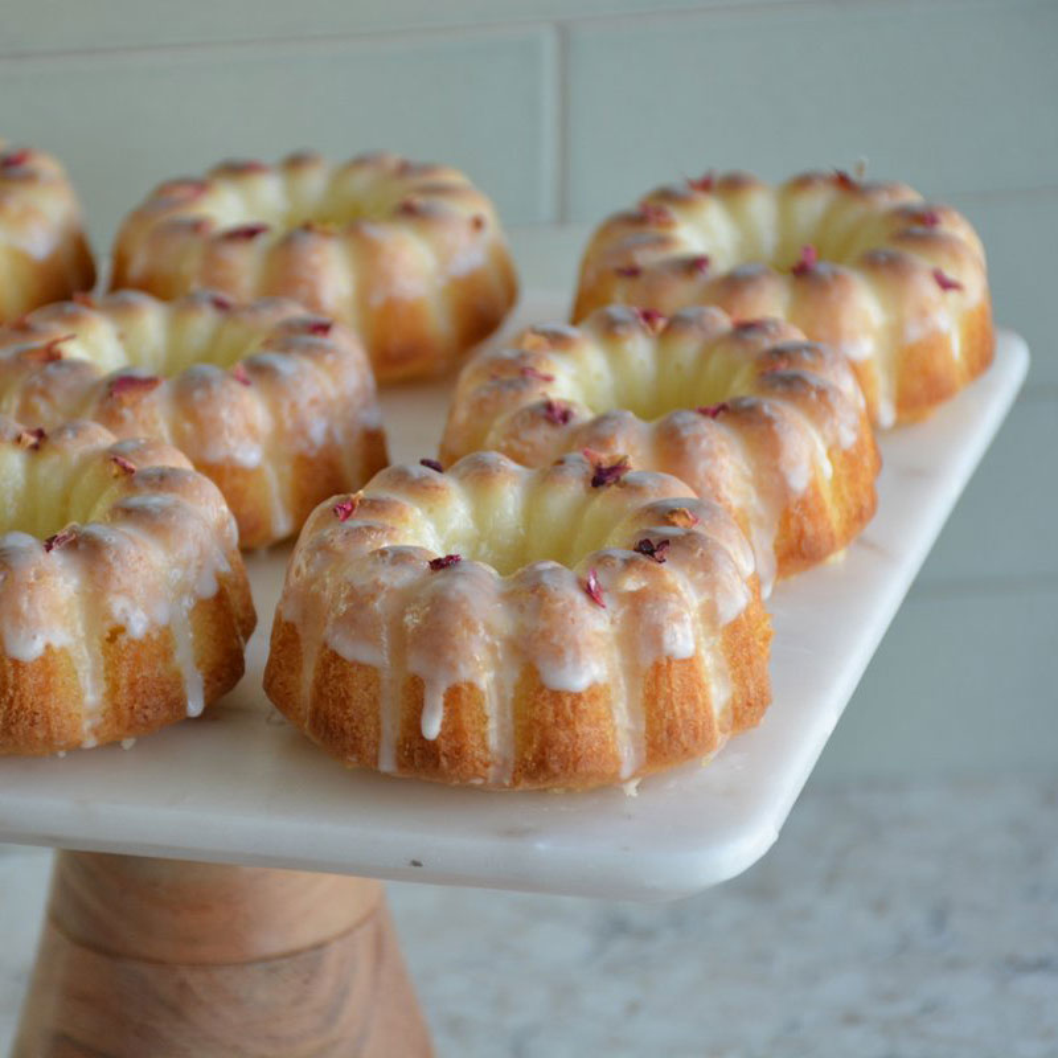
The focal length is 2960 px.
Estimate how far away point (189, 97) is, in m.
0.878
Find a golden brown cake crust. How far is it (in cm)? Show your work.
Location: (523, 631)
Endpoints: (273, 627), (769, 627)
Size in the image = 769 - 273 = 496 px
True size ~ 10.0 cm
Depth = focal length * true size / size in the image = 2960 * 10.0 / 496 = 59.7 cm
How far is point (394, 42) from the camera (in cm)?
87.9
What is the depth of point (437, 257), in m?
0.767
